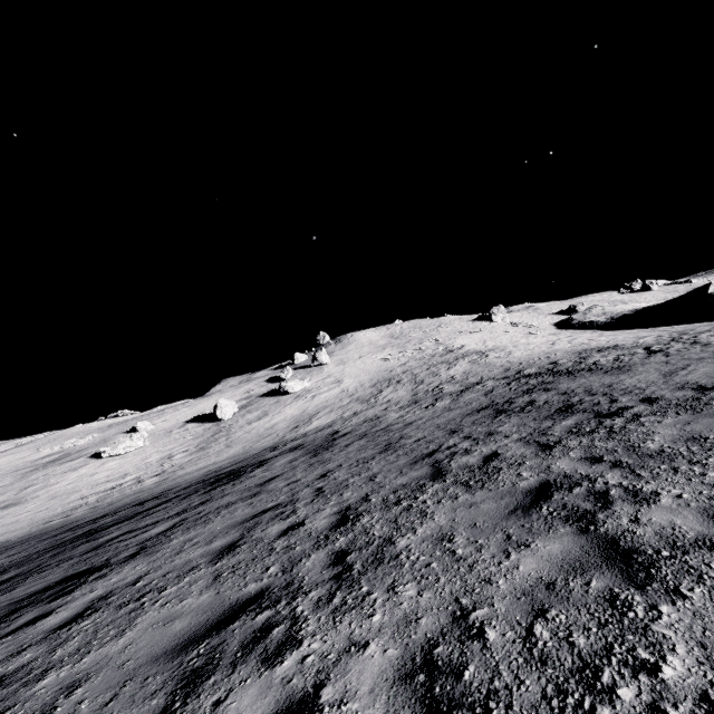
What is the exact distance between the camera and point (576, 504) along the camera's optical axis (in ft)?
14.1

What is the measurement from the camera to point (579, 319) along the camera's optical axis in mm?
53250

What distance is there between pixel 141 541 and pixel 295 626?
723cm

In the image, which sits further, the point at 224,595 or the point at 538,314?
the point at 538,314

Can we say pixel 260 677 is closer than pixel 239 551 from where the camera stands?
Yes

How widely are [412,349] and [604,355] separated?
33.4 m

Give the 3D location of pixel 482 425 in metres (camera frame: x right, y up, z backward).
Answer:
(3.72, -2.03, -10.57)

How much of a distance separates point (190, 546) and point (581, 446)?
7.68 metres

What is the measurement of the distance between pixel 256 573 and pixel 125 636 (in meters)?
1.56

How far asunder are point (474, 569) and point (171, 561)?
18.6ft

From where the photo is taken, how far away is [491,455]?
7328 mm

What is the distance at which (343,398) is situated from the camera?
1287 inches

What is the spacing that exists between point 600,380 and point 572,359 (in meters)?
9.42

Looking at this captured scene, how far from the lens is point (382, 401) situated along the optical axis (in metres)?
27.5

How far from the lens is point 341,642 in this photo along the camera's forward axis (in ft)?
10.1

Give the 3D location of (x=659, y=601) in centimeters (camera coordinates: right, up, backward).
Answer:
(217, -175, -255)

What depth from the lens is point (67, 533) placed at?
43.7 ft

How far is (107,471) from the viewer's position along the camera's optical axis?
2867cm

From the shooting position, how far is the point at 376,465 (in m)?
9.44

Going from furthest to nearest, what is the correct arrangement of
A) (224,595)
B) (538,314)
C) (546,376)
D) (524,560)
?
1. (538,314)
2. (546,376)
3. (224,595)
4. (524,560)

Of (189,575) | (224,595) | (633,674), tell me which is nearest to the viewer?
(633,674)

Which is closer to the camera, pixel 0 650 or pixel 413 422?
pixel 0 650

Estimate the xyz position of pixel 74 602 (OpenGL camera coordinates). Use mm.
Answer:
(-4648, -4043, -5867)
